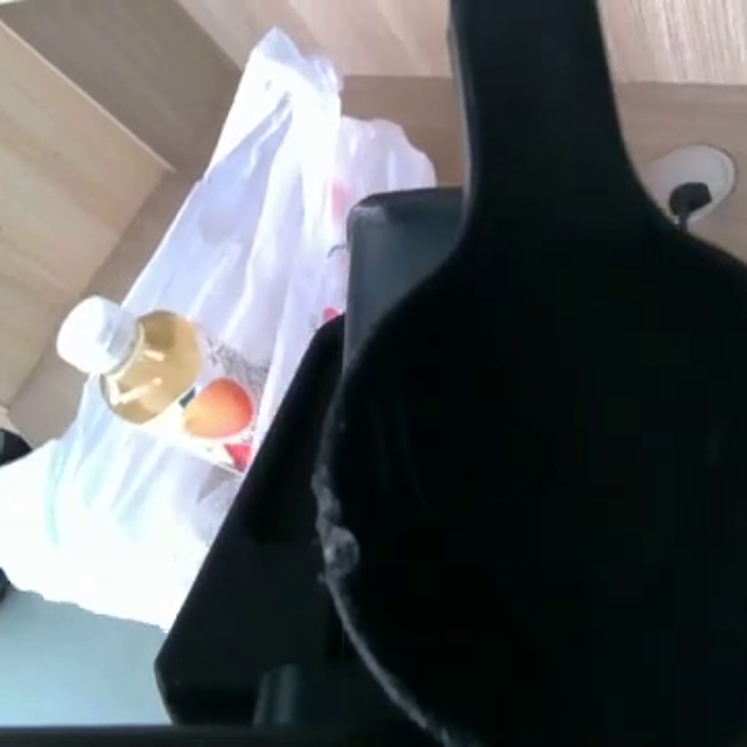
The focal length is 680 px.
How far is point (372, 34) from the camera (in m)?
0.576
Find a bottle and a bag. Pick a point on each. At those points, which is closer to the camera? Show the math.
Bottle: pixel (181, 384), depth ≈ 38.7 cm
Bag: pixel (98, 515), depth ≈ 45.8 cm
Depths: 38.7 < 45.8
Closer to the camera: bottle
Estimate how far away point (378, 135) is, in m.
0.467
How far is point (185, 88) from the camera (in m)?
0.746
